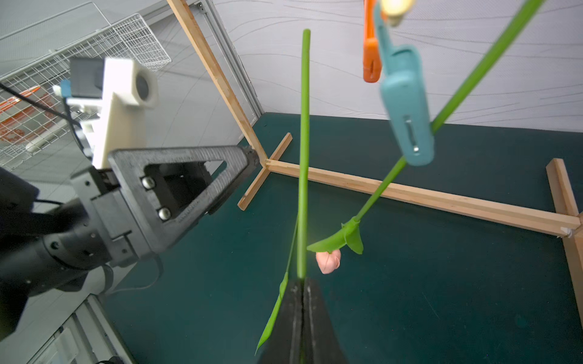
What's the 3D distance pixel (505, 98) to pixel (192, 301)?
~790 mm
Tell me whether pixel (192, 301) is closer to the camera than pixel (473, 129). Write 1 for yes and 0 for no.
1
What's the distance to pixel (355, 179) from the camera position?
~457 mm
